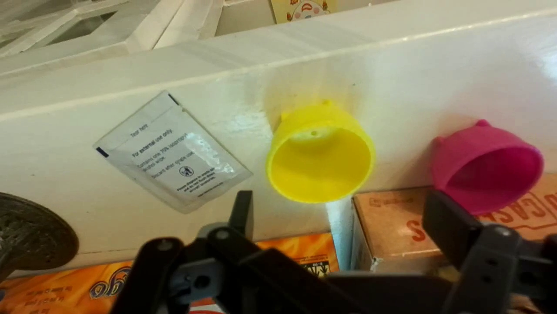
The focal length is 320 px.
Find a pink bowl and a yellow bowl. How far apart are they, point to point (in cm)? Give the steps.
Pink bowl: at (482, 165), depth ≈ 21.1 cm
Yellow bowl: at (319, 162), depth ≈ 19.8 cm
Gap across the image ≈ 10.9 cm
Depth gap = 21.1 − 19.8 = 1.3 cm
Distance = √(gap across the image² + depth gap²) = √(10.9² + 1.3²) = 11.0 cm
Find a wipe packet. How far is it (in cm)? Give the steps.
Location: (174, 152)
Edge pixels: (128, 117), (213, 199)
Size in the image = √((213 − 128)² + (199 − 117)²) = 118 px
Physical size ≈ 7.9 cm
Depth = focal length × physical size / size in the image = 320 × 7.9 / 118 = 21.4 cm
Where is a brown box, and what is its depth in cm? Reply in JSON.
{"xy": [391, 218], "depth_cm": 21.6}
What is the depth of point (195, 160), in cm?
20.3
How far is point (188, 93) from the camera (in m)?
0.173
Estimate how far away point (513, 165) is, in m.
0.196
